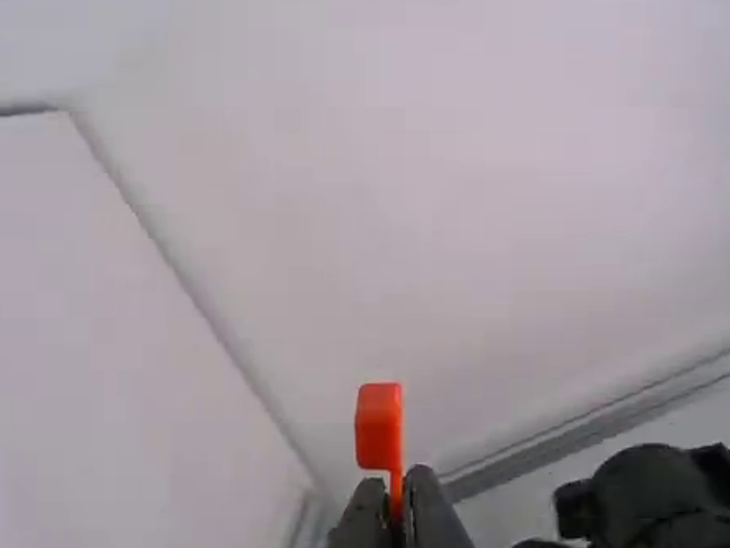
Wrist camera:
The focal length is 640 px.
the spot at 48,542 camera range: 584 mm
the spot at 158,334 observed depth: 879 mm
depth to the spot at 291,453: 1044 mm
